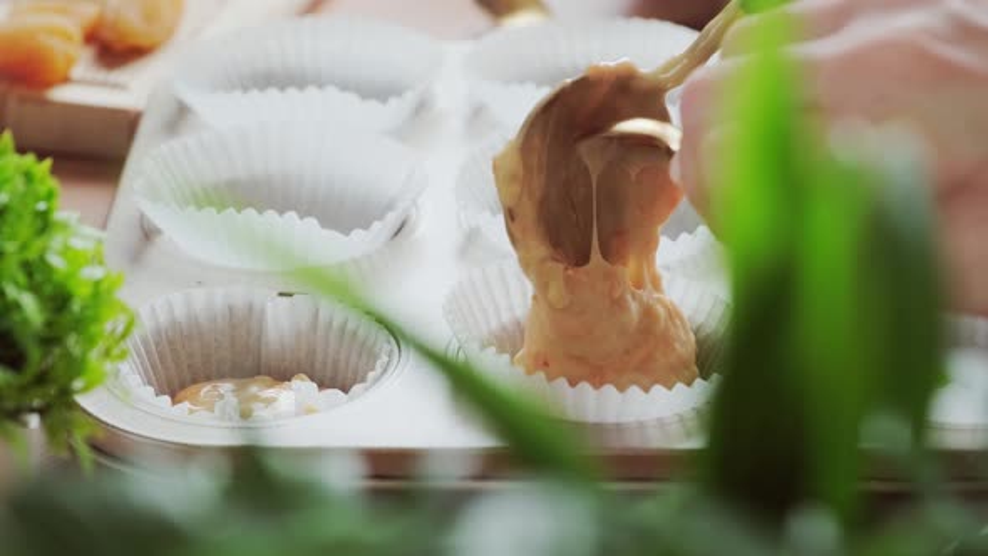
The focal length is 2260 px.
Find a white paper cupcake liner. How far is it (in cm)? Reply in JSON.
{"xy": [280, 195], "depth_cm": 59.7}
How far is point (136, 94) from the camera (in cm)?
62.6
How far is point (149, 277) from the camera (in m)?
0.528
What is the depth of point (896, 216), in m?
0.264
